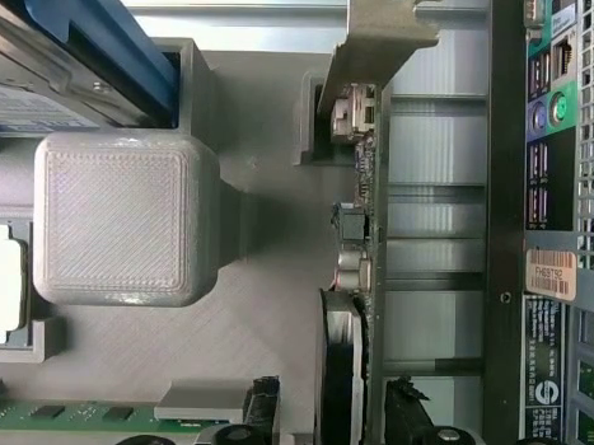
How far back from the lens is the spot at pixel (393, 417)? 135 millimetres
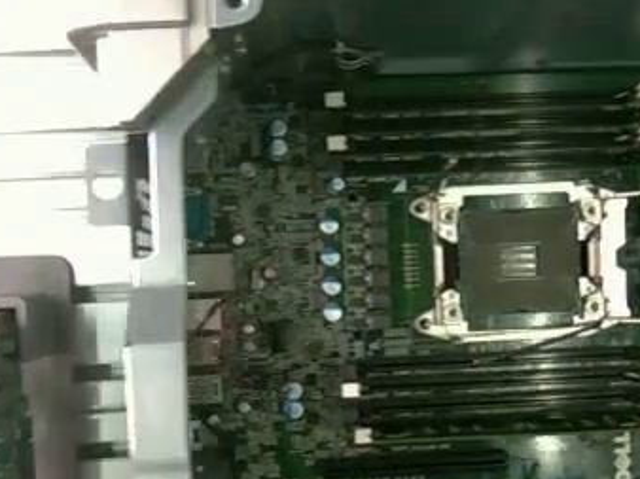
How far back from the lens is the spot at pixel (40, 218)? 371 millimetres
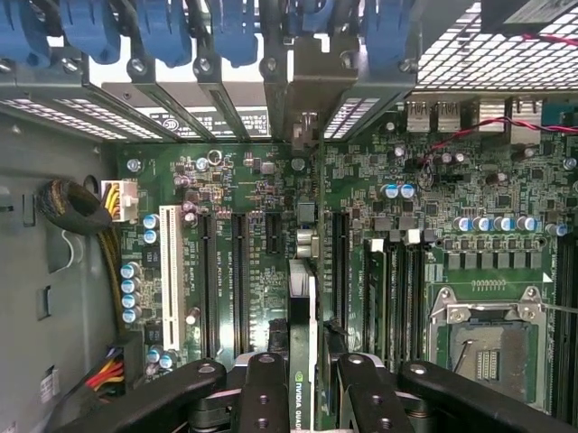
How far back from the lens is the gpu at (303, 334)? 138 millimetres
